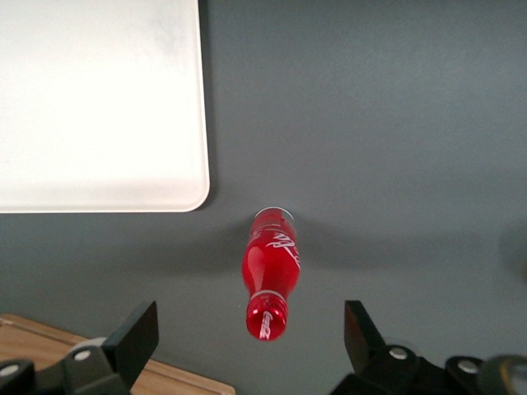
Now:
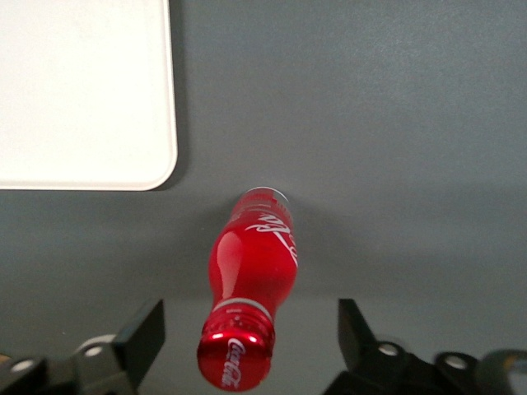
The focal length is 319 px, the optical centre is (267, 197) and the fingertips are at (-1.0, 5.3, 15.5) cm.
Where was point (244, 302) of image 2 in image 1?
[269, 292]
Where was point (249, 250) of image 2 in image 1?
[269, 260]
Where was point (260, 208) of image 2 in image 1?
[273, 228]
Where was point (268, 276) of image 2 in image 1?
[281, 276]
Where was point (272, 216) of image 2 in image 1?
[282, 234]
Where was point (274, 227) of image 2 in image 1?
[284, 243]
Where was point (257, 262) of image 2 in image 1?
[274, 268]
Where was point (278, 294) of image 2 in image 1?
[288, 287]
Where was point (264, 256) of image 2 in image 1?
[279, 264]
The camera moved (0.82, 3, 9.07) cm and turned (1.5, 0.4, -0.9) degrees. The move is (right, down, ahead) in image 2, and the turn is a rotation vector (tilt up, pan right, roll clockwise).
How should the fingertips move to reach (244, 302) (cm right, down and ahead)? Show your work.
Same point in image 1: (269, 292)
Lens distortion: small
With the camera's turn undone = (269, 292) rotated by (-1.5, -0.4, 0.9) degrees = (265, 301)
Disparity in x = 265 - 244 = 21 px
Pixels from centre = 265 - 267 = -2 px
Depth = (focal length * move right - pixels from centre * move ahead) / disparity = (319 * 0.82 - (-2) * 9.07) / 21 = (261.58 - (-18.14)) / 21 = 279.72 / 21 = 13.3 cm
Right of the camera = (x - centre x) * depth / focal length = (244 - 267) * 13.3 / 319 = -1.0 cm
Down from the camera = (y - centre y) * depth / focal length = (302 - 197) * 13.3 / 319 = 4.4 cm
From the fingertips = (right, down, depth) - fingertips = (-1.0, 4.4, 13.3) - (-1.0, 5.3, 15.5) = (0.0, -0.9, -2.2) cm
Between the fingers? maybe
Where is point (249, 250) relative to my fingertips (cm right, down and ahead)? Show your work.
Same point in image 1: (269, 260)
Lens distortion: small
With the camera's turn undone = (269, 260) rotated by (-1.5, -0.4, 0.9) degrees = (266, 269)
Disparity in y = 269 - 250 = 19 px
Pixels from centre = 269 - 197 = 72 px
Depth = (focal length * move down - pixels from centre * move ahead) / disparity = (319 * 3 - 72 * 9.07) / 19 = (957 - 653.04) / 19 = 303.96 / 19 = 16.0 cm
Right of the camera = (x - centre x) * depth / focal length = (249 - 267) * 16.0 / 319 = -0.9 cm
Down from the camera = (y - centre y) * depth / focal length = (250 - 197) * 16.0 / 319 = 2.7 cm
From the fingertips = (right, down, depth) - fingertips = (-0.9, 2.7, 16.0) - (-1.0, 5.3, 15.5) = (0.1, -2.6, 0.5) cm
Between the fingers? no
